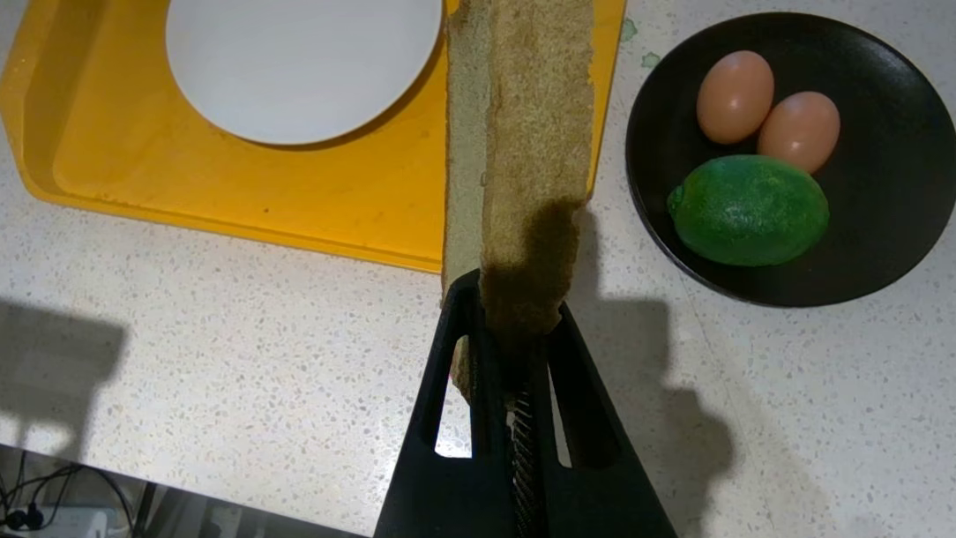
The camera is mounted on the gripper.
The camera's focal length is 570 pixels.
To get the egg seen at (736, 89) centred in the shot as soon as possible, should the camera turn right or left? Right
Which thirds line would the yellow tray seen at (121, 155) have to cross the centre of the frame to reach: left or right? Right
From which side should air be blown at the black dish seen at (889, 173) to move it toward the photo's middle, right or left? Right
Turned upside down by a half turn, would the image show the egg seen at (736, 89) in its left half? Yes
